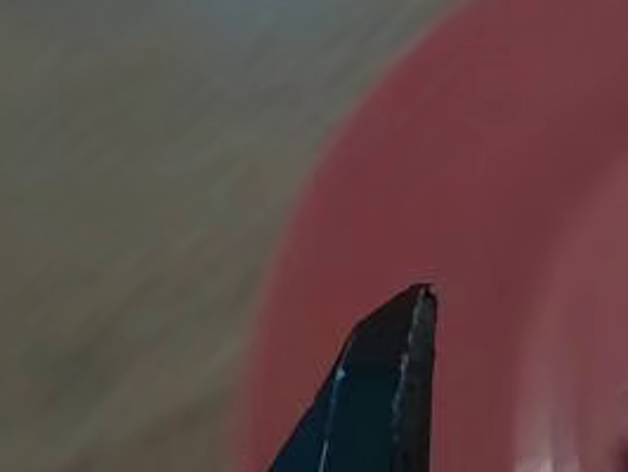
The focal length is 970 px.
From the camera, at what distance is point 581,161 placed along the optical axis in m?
0.154

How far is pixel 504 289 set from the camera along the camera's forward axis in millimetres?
144

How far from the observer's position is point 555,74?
160 millimetres

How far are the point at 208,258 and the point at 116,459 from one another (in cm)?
3.2

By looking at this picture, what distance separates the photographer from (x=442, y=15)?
17.1 centimetres

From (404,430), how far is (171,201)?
0.291 ft

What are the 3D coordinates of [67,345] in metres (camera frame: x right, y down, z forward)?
(-0.035, 0.016, 0.150)

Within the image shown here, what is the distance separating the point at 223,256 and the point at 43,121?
0.153 feet

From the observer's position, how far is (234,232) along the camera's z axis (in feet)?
0.504

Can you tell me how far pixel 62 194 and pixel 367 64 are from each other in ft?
0.179

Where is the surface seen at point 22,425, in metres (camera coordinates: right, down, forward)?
(-0.040, 0.026, 0.144)

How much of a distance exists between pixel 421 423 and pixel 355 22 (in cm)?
10.4

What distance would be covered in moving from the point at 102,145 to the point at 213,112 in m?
0.019

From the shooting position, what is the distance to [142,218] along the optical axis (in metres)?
0.160

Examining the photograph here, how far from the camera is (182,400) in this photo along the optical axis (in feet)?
0.461

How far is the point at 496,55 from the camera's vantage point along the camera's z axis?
162 millimetres

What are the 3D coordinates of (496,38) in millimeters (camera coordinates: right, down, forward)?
(32, -34, 163)

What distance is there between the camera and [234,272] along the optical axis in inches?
5.91
